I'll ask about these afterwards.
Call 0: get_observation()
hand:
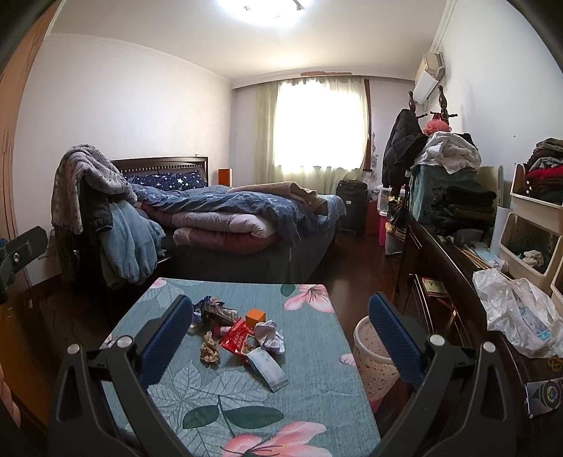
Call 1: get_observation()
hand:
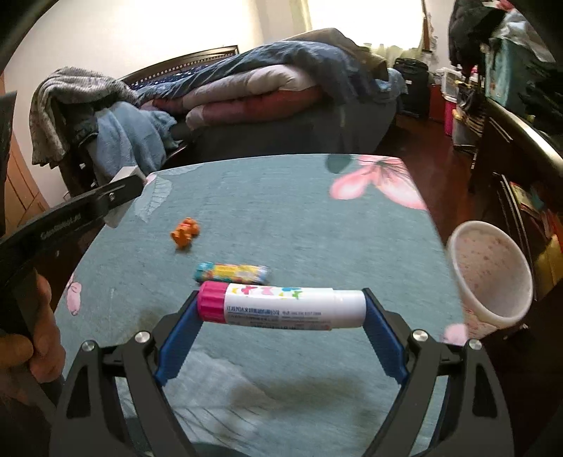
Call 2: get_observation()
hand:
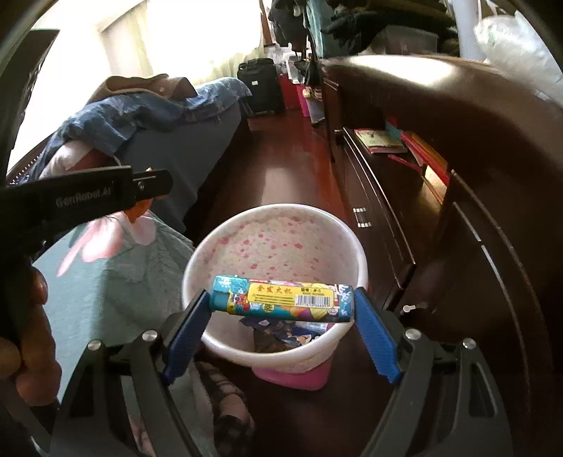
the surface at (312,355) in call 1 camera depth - 0.149 m.
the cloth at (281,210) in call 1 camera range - 0.276 m.
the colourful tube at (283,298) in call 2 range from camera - 0.108 m.
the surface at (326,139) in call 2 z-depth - 1.537 m.
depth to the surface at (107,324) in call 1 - 0.183 m.
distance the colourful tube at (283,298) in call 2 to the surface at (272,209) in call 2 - 0.215 m.
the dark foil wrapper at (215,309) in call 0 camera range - 0.458 m.
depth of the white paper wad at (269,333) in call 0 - 0.403 m.
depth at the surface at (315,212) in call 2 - 0.287 m.
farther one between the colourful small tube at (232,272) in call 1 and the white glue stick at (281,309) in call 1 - The colourful small tube.
